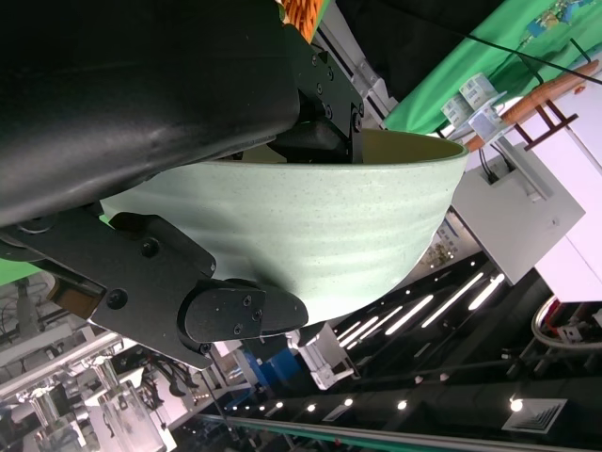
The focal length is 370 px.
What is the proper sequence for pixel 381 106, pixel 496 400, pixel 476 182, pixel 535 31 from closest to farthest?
pixel 535 31 < pixel 381 106 < pixel 476 182 < pixel 496 400

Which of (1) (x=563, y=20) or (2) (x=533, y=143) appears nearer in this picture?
(1) (x=563, y=20)

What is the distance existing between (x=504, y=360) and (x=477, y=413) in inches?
29.24

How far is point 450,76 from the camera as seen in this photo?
0.689m

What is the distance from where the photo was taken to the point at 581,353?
12.871ft

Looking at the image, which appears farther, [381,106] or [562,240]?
[562,240]

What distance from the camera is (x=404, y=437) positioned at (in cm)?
414.1

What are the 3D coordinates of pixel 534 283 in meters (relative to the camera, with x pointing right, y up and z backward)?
(3.217, -0.807, -5.165)

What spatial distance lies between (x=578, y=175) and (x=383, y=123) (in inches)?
54.49

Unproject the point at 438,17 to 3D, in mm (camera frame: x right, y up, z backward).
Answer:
(235, 375, -653)

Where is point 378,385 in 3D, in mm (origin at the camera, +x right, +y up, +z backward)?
(1159, -2592, -5993)

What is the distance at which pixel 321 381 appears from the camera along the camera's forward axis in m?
2.589

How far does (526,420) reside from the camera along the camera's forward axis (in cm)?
364.3

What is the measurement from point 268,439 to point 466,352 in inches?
149.04

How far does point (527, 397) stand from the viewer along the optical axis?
382.5cm

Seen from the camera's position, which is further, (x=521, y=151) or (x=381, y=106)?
(x=521, y=151)

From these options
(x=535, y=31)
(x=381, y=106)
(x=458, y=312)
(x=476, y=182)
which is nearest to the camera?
(x=535, y=31)

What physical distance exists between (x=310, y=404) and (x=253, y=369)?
1.255m

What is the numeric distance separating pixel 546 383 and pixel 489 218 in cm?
361.8

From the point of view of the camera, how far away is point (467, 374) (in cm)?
487.6

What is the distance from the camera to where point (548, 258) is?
2.030 m

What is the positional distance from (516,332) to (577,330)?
1.051 metres

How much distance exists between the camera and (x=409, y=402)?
16.526 feet
